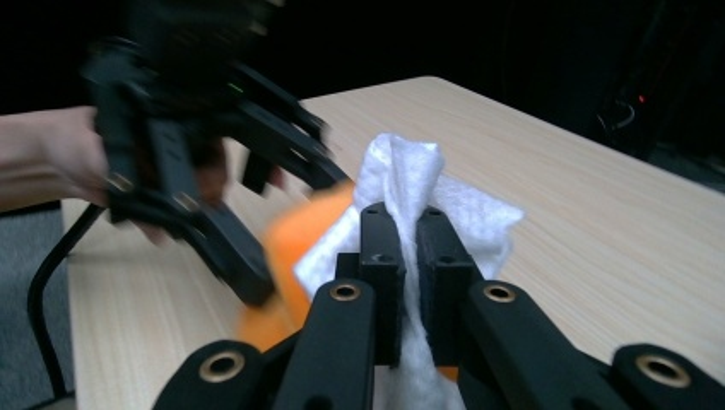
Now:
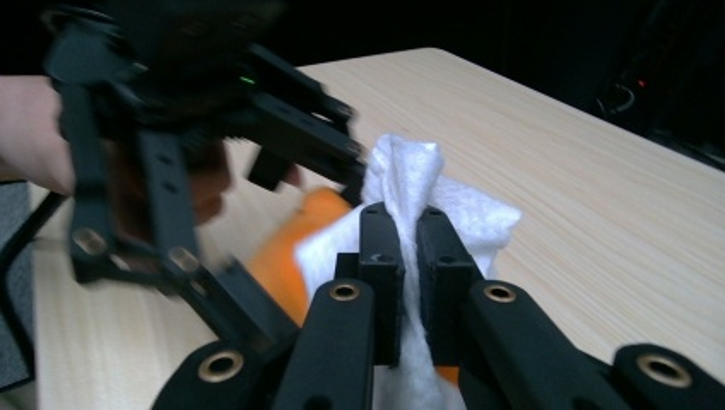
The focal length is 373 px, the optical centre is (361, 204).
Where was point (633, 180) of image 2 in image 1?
[619, 198]
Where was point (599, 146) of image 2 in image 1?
[587, 166]
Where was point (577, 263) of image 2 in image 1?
[562, 278]
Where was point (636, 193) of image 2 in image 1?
[622, 211]
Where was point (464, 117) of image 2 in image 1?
[458, 142]
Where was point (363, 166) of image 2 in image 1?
moved
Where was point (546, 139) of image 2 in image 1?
[536, 161]
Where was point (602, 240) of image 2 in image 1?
[587, 255]
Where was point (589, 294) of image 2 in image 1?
[572, 307]
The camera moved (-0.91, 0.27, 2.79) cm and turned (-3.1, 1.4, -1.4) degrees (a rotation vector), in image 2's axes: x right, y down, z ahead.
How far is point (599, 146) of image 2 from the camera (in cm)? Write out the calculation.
Same point in image 1: (587, 166)
Lens distortion: small
With the camera's turn undone = (587, 166) rotated by (3.1, -1.4, 1.4) degrees = (577, 152)
Parallax in x = 577 - 599 = -22 px
Pixels from centre = 577 - 361 = 216 px
Depth = (focal length * move right - pixels from centre * move ahead) / parallax = (373 * (-0.91) - 216 * 2.79) / (-22) = (-339.43 - 602.64) / (-22) = -942.07 / (-22) = 42.8 cm
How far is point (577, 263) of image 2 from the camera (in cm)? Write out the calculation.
Same point in image 1: (562, 278)
Lens distortion: small
With the camera's turn undone = (562, 278) rotated by (3.1, -1.4, 1.4) degrees = (547, 261)
Parallax in x = 547 - 577 = -30 px
Pixels from centre = 547 - 361 = 186 px
Depth = (focal length * move right - pixels from centre * move ahead) / parallax = (373 * (-0.91) - 186 * 2.79) / (-30) = (-339.43 - 518.94) / (-30) = -858.37 / (-30) = 28.6 cm
